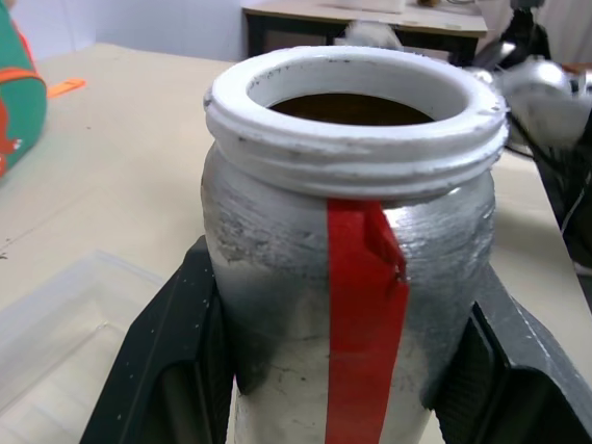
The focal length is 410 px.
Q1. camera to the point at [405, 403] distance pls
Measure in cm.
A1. Approx. 6.7 centimeters.

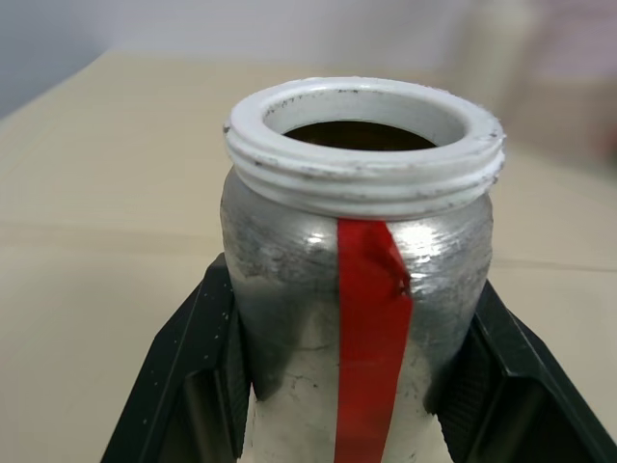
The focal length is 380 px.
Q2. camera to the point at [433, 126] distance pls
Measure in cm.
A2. Approx. 6.5 centimeters.

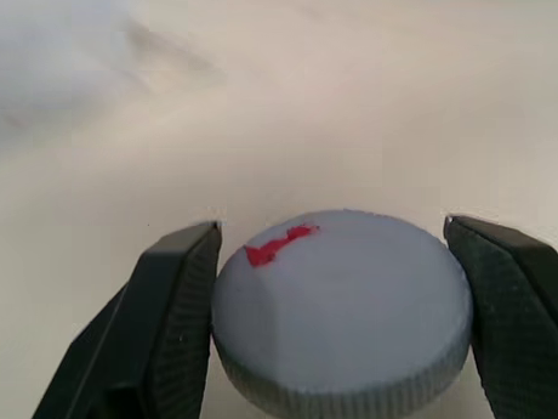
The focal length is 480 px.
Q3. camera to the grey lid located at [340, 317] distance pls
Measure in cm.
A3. Approx. 7.7 centimeters.

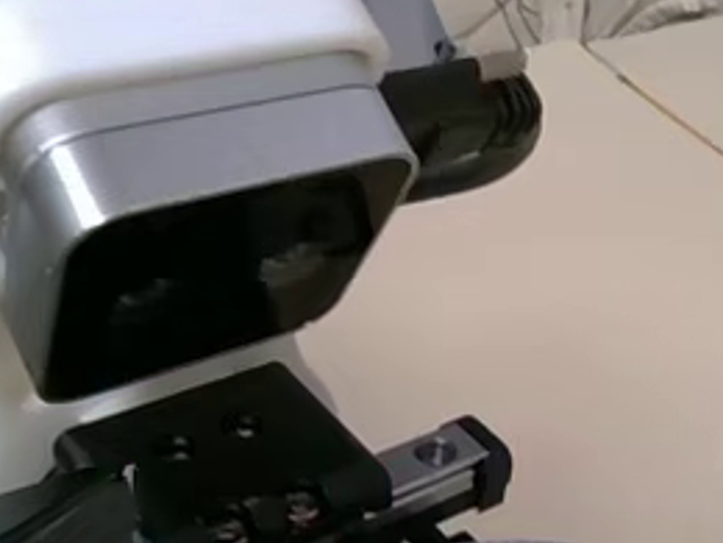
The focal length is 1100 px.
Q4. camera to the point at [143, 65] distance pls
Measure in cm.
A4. Approx. 10.7 centimeters.

